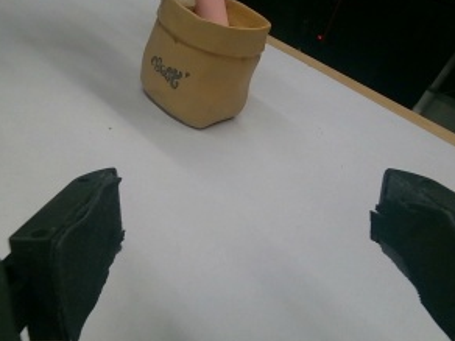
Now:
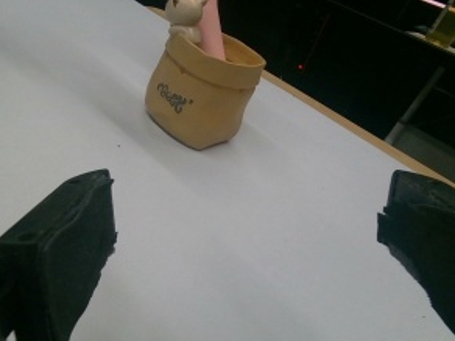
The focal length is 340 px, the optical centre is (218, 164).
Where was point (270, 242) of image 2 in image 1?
[279, 230]
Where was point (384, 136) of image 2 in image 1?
[411, 105]
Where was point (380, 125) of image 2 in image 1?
[408, 94]
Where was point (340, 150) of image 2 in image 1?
[361, 122]
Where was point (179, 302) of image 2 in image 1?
[171, 306]
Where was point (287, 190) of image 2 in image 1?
[300, 170]
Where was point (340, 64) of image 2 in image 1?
[363, 31]
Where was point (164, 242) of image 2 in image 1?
[156, 235]
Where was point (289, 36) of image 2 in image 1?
[306, 4]
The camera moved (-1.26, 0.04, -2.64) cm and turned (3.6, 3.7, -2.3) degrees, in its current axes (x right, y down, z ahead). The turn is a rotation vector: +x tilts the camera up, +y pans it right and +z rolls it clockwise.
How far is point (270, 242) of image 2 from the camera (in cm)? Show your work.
Match in image 1: (279, 230)
Lens distortion: small
With the camera's turn undone = (279, 230) rotated by (-3.6, -3.7, 2.3) degrees = (254, 254)
Shift in x = 254 - 270 = -16 px
Pixels from centre = 254 - 218 = 36 px
Depth = (focal length * move right - pixels from centre * move ahead) / shift = (340 * (-1.26) - 36 * (-2.64)) / (-16) = (-428.4 - (-95.04)) / (-16) = -333.36 / (-16) = 20.8 cm
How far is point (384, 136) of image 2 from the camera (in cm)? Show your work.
Match in image 1: (411, 105)
Lens distortion: small
With the camera's turn undone = (411, 105) rotated by (-3.6, -3.7, 2.3) degrees = (383, 135)
Shift in x = 383 - 384 = -1 px, too small to triangulate
Depth ≈ 159.2 cm
